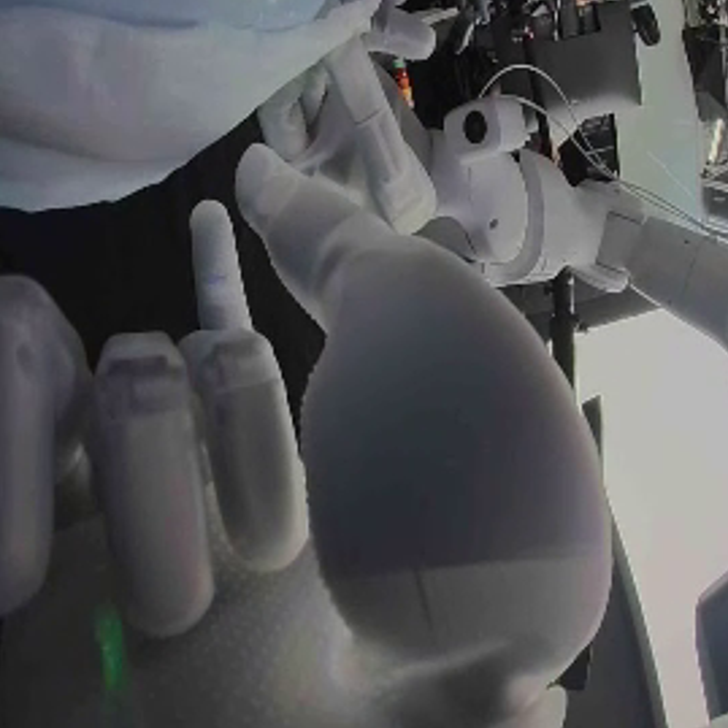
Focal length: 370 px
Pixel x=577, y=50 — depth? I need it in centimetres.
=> approximately 101.4 cm
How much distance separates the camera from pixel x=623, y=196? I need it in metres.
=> approximately 0.382 m
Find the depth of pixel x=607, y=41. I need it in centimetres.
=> approximately 96.7 cm
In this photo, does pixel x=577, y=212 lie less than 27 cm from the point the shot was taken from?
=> no
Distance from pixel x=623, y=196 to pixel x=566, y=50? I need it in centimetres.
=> approximately 105.8 cm
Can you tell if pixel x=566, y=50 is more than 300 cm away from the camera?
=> no
